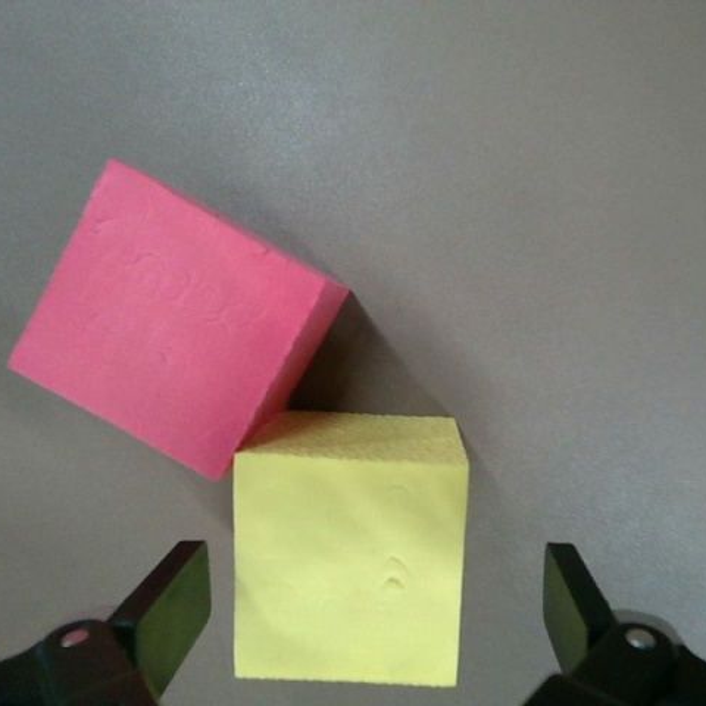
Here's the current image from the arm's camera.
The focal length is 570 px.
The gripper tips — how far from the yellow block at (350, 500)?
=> ~31 millimeters
